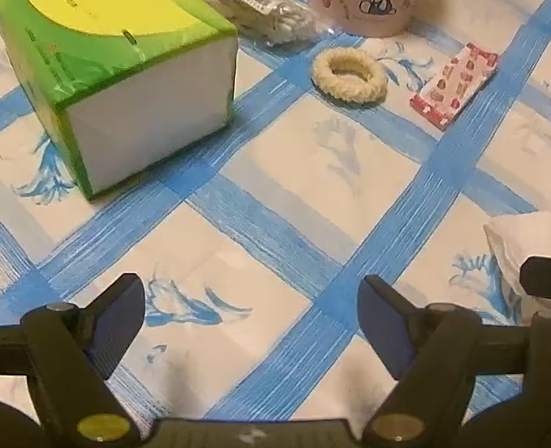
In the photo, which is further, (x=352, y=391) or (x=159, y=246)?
(x=159, y=246)

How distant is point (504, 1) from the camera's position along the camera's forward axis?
0.400 m

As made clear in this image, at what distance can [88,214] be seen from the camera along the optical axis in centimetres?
25.9

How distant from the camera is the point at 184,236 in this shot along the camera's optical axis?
0.849 feet

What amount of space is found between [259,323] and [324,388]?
0.145ft

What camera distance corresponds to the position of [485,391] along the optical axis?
0.725 feet

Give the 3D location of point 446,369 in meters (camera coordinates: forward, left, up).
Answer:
(0.080, -0.029, -0.025)

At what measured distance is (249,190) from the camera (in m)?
0.277

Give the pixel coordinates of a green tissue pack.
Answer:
(109,50)

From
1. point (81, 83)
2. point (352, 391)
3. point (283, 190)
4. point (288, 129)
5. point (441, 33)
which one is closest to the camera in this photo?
point (81, 83)

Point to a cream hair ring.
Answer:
(348, 76)

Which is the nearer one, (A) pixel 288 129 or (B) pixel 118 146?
(B) pixel 118 146

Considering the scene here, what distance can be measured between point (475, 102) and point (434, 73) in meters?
0.037

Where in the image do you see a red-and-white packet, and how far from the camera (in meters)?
(454, 83), 0.326 meters

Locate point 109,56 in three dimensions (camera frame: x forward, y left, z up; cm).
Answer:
(20.9, 7.5, 7.4)

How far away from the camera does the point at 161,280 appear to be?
24.5 cm

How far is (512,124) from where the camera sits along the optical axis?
321mm

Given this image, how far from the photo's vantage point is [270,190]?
278 mm

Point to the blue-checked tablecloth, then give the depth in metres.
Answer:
(332, 166), 0.290 metres

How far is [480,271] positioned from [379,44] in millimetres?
184

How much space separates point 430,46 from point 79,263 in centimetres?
29.0
